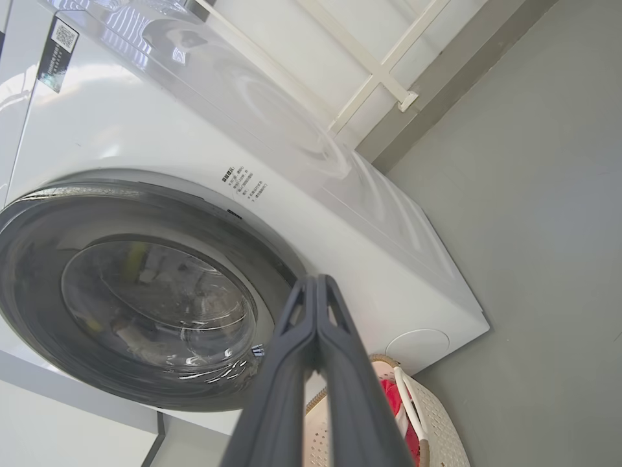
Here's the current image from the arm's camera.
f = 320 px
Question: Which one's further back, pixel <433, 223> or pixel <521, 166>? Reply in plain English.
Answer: Pixel <433, 223> is further.

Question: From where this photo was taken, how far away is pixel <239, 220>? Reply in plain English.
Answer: The depth is 0.340m.

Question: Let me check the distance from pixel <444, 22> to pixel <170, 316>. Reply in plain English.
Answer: They're about 1.109m apart.

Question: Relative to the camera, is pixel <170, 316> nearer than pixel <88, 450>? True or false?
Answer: true

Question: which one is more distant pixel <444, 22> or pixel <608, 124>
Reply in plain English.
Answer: Pixel <444, 22> is further away.

